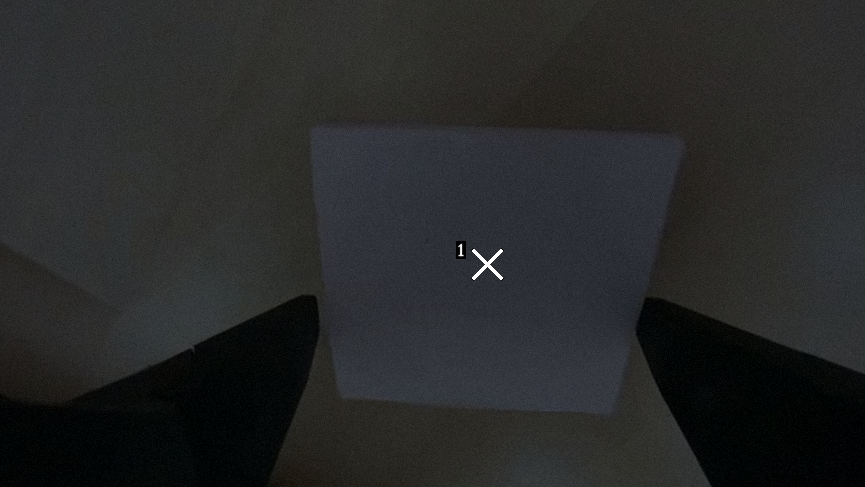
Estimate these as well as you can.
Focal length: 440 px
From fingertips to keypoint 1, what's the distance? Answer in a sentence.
Right now, keypoint 1 is 18 mm from the gripper tips.
